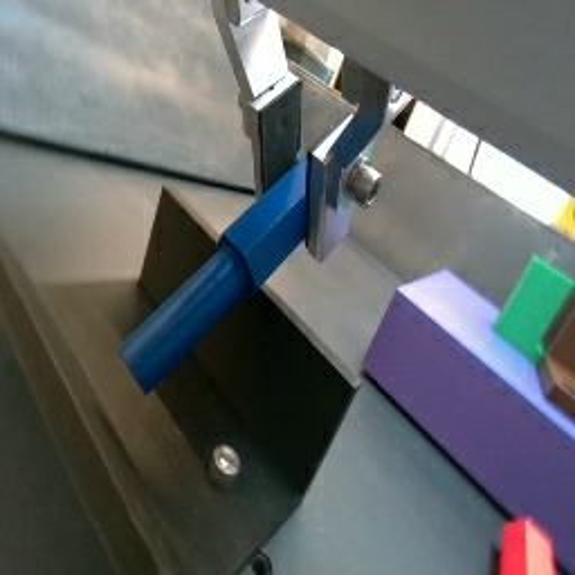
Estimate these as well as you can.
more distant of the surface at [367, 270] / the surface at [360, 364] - The surface at [367, 270].
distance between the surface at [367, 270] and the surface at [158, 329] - 40.1 cm.
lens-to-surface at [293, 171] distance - 14.1 cm.
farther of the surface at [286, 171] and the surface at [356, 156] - The surface at [286, 171].
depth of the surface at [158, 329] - 11.2 cm.
